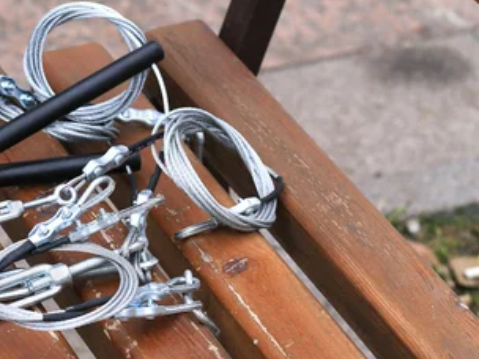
The coiled wire cable located at <85, 114> — depth, in m?
1.49m.
The cable loop located at <37, 317> — depth, in m?
1.33m.
Pixel <229, 260> — depth, in m?
1.42m.
